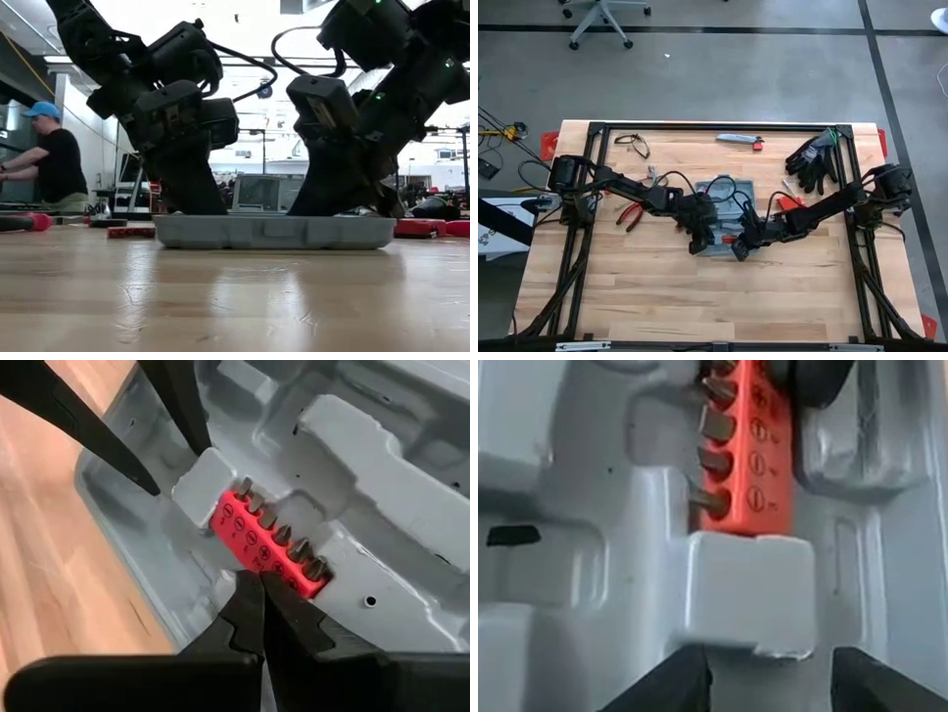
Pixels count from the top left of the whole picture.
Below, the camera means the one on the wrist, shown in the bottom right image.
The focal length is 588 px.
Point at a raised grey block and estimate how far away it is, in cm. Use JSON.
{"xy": [749, 589], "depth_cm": 11.3}
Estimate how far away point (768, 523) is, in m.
0.122
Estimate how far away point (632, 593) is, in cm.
11.4
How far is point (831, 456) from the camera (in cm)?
13.4
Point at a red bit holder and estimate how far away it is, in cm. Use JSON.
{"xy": [751, 436], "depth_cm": 12.3}
